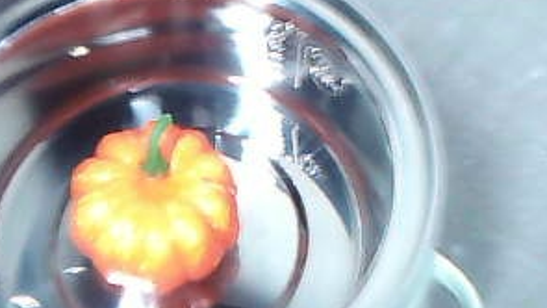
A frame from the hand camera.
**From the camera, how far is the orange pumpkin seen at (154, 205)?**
Roughly 14.6 inches.

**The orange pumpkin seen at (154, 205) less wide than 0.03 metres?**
No

